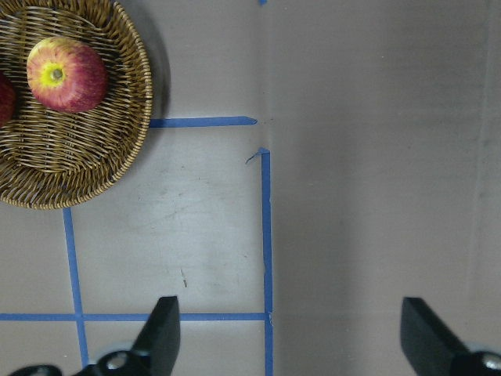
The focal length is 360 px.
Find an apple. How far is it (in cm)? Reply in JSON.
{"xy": [66, 74], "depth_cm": 32.9}
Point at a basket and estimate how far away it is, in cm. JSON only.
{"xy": [61, 158], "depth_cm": 40.0}
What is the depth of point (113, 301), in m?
0.436
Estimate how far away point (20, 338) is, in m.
0.447
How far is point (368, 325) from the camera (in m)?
0.433
